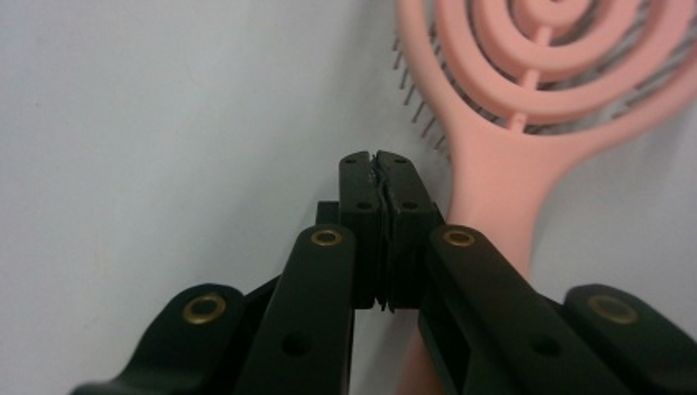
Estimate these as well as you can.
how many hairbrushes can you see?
just one
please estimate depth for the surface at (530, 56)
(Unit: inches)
3.3
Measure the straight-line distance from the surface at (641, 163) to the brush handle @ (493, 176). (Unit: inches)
2.0
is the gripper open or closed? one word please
closed
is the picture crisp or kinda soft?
it's a bit soft and grainy, not really crisp.
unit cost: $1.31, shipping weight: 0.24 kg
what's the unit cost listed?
$1.31
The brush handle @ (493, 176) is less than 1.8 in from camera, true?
nope
